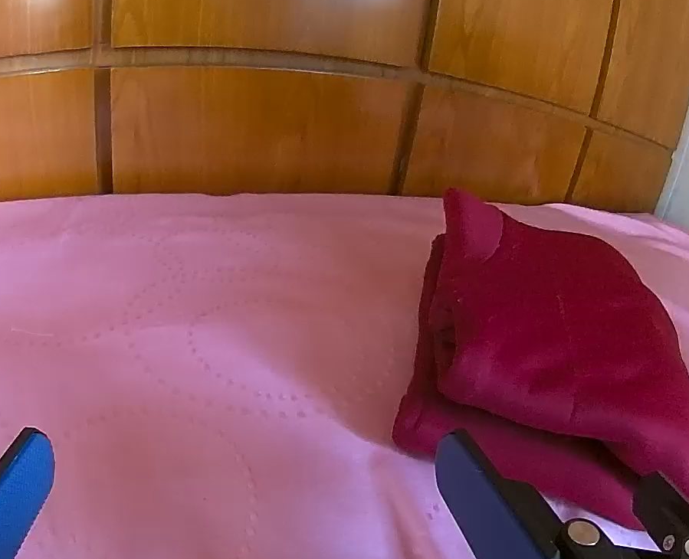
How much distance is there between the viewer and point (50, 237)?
0.373 meters

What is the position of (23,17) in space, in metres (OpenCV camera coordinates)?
(-0.320, -0.288, 0.353)

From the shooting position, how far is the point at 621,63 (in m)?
0.633

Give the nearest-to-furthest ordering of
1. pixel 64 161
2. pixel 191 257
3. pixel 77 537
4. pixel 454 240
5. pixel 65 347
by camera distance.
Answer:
pixel 77 537
pixel 65 347
pixel 454 240
pixel 191 257
pixel 64 161

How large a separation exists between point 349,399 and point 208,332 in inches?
3.80

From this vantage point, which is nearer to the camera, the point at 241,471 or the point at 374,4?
the point at 241,471

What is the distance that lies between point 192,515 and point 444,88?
0.576m

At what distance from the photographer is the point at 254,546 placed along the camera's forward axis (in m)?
0.169

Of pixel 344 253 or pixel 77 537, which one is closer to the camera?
pixel 77 537

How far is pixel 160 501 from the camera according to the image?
17.6 cm

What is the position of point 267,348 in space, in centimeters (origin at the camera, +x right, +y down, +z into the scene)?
(-4.6, 4.1, 27.8)

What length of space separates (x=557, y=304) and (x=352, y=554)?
0.165 m

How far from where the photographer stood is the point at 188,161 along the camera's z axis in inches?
20.62

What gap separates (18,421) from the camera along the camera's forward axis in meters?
0.189

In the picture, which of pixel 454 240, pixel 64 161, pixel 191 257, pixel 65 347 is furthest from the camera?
pixel 64 161

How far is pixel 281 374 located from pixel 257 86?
1.224 feet

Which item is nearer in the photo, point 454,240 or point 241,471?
point 241,471

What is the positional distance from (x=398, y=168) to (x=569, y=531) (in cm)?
59.2

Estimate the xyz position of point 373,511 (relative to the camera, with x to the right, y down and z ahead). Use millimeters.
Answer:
(17, 104, 195)

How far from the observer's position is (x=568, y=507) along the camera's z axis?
0.214 metres

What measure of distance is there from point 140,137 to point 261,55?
168 millimetres

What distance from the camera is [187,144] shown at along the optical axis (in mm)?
511

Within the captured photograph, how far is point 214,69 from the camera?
1.558 ft
